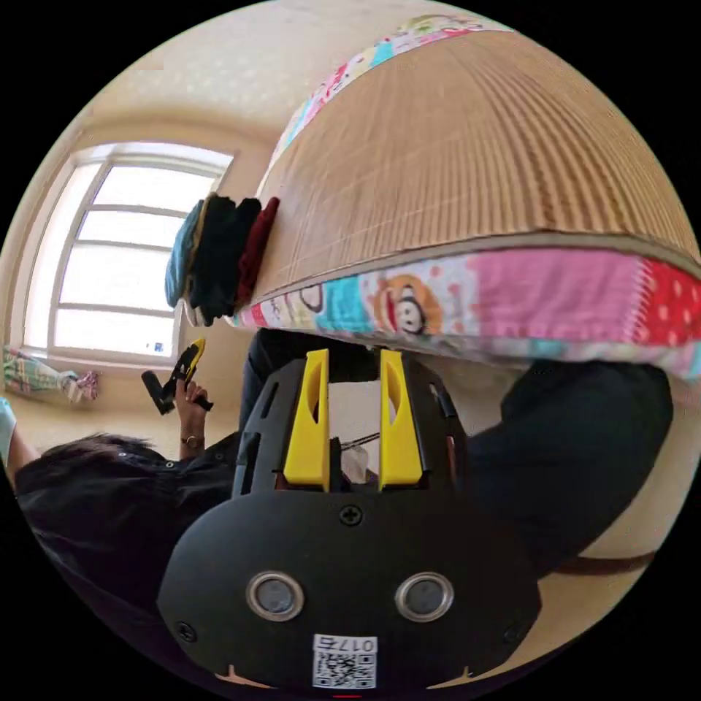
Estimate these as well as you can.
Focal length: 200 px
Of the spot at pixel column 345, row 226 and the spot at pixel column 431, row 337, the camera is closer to the spot at pixel column 431, row 337.
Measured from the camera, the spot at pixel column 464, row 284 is 13 cm away.
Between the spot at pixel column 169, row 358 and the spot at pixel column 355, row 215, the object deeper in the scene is the spot at pixel column 169, row 358.
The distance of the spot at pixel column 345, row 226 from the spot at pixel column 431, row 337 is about 17 cm.
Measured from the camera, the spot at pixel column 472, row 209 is 11 cm away.
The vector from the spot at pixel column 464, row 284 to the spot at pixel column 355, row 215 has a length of 16 cm.
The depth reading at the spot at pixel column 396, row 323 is 18 cm.
